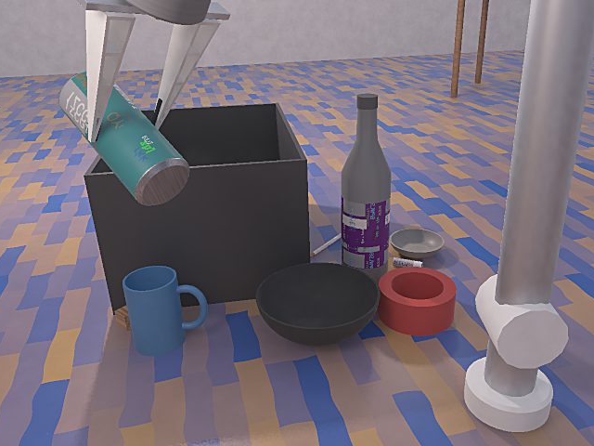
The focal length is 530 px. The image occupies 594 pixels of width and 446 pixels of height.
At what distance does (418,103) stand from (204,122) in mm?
1228

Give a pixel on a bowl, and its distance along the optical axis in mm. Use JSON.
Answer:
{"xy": [317, 302], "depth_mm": 807}

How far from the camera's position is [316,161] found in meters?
1.47

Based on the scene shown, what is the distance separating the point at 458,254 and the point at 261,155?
46.6 cm

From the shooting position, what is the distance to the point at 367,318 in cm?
68.8

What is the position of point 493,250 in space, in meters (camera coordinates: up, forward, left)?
(-0.050, 0.953, -0.357)

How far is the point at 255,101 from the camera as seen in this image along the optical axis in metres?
2.22

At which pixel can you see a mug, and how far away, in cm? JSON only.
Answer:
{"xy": [159, 309], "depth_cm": 69.6}

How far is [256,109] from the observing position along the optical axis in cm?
111.3

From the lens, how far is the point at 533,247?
0.50m

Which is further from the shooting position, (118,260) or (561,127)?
(118,260)

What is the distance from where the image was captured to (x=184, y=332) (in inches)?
29.42

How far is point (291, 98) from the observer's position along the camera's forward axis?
7.440 feet

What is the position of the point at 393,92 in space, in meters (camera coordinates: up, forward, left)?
(0.572, 2.323, -0.421)

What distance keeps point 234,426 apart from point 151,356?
0.587 ft

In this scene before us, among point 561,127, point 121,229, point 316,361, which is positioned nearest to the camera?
point 561,127

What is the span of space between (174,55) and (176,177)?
0.10 meters

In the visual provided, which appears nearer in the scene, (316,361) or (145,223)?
(316,361)

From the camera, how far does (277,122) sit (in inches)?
43.89
